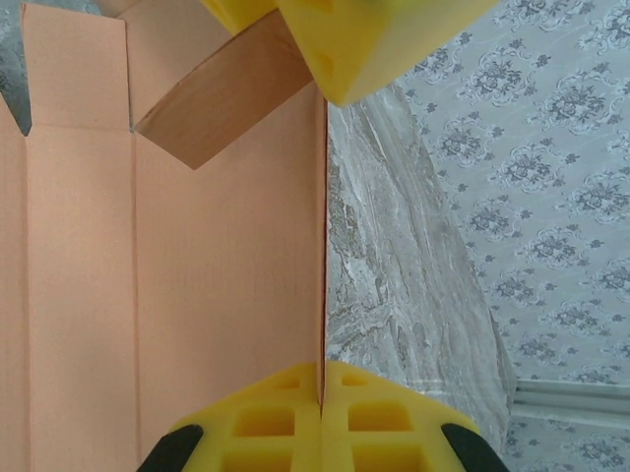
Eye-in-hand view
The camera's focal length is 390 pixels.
From this vantage point, how far off is the spot at pixel 421,231? A rough figure will do. Say it as you would aloud.

Forty-five centimetres.

Depth of the spot at pixel 28,162 from the viewer? A rough figure will do. Say it as you would aloud.

Fifteen centimetres.

I'd like the distance from the camera to the spot at pixel 15,416. A rough figure will do. Say it as you would aloud.

Fifteen centimetres.

How far is the spot at pixel 350,349 away from the spot at pixel 15,416? A rough figure will do. Say it as you would aloud.

Twenty-two centimetres.

Give the depth of the spot at pixel 530,232 relative to the camera. A rough figure will do. Say it as you would aloud.

Fifty-one centimetres.

What's the 3D distance the spot at pixel 28,162 to the spot at pixel 530,232? A rough figure will do. Say it as you would aloud.

Fifty-four centimetres.

Which is closer: the spot at pixel 350,349, the spot at pixel 602,274?

The spot at pixel 350,349.

In three-dimensional space, how far apart are the spot at pixel 421,231 and the spot at pixel 83,28? A rough figure will do. Say it as you would aloud.

Thirty-seven centimetres.

